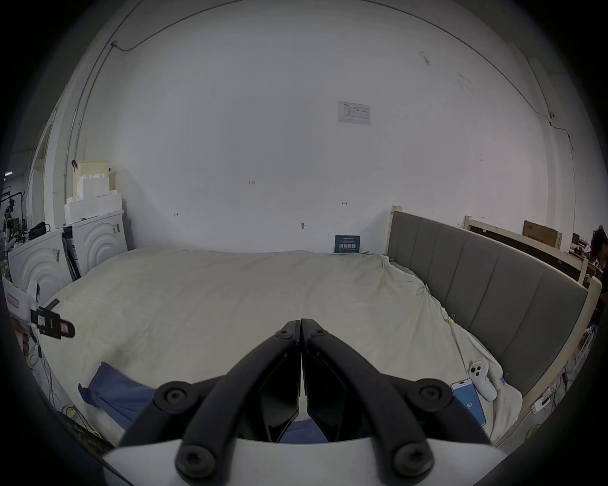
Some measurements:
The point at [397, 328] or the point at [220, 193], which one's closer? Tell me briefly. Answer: The point at [397, 328] is in front.
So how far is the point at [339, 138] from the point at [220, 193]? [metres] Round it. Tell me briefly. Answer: approx 0.88 m
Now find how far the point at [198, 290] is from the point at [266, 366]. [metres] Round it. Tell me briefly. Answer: About 0.75 m, straight-line.
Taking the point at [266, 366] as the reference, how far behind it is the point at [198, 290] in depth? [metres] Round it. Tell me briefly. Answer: 0.60 m more distance.
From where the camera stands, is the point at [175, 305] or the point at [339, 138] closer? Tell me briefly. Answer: The point at [175, 305] is closer.
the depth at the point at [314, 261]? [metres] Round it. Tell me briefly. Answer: The point at [314, 261] sits about 1.03 m away.
